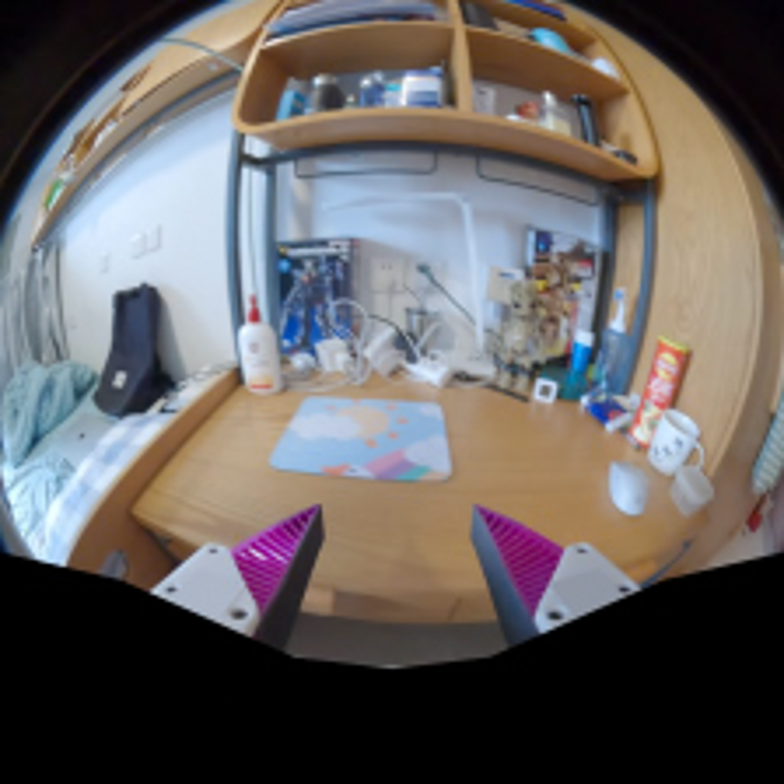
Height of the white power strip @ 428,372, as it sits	1.7 in.
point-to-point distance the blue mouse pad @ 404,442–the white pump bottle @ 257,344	13.0 in.
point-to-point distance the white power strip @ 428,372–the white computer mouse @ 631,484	17.4 in.
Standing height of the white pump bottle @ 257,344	5.5 in.
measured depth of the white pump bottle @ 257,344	21.2 in.
